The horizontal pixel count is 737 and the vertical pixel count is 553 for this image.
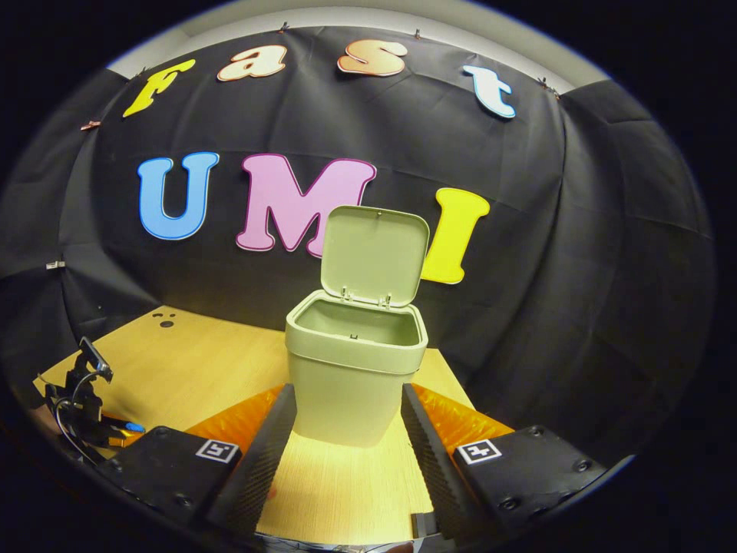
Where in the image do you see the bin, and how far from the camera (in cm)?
(355,369), 29.0 cm

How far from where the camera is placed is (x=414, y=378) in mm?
640

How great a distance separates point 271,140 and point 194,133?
10.19 inches

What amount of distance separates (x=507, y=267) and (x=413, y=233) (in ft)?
1.40

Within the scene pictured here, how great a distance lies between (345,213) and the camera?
0.44 metres

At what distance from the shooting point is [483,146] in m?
0.54

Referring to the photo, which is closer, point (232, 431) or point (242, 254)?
point (232, 431)

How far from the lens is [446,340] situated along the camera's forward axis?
0.79 metres

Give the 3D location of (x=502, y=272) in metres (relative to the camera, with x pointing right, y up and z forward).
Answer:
(0.416, 0.018, 0.682)

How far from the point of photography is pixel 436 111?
498 mm

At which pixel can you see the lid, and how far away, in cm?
(374,256), 45.9 cm

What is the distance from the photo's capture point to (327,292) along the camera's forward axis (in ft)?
1.60

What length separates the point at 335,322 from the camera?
51.7 centimetres

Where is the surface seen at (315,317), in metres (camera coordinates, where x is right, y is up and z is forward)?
(-0.108, -0.095, 0.486)

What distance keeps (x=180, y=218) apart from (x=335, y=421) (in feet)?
2.32

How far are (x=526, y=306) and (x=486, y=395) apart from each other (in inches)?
16.55

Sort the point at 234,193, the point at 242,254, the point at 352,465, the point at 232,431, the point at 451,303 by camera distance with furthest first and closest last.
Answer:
the point at 451,303 → the point at 242,254 → the point at 234,193 → the point at 352,465 → the point at 232,431

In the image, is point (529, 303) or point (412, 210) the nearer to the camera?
point (412, 210)

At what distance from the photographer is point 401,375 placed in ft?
0.94
